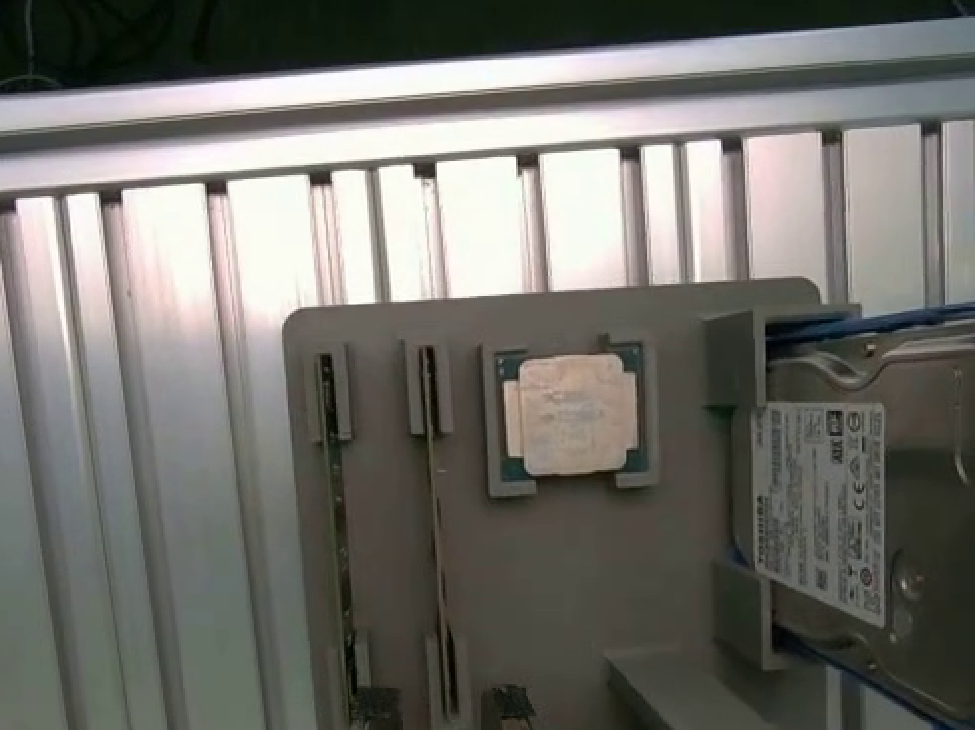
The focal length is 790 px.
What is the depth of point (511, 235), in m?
0.302
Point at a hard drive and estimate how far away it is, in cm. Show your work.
Location: (892, 445)
Opposite edges: (886, 326), (886, 691)
Size in the image = 691 - 326 = 365 px
Real size ≈ 10.2 cm
Depth = focal length * real size / size in the image = 790 * 10.2 / 365 = 22.1 cm
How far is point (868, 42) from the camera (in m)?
0.299
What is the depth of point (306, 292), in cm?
30.1
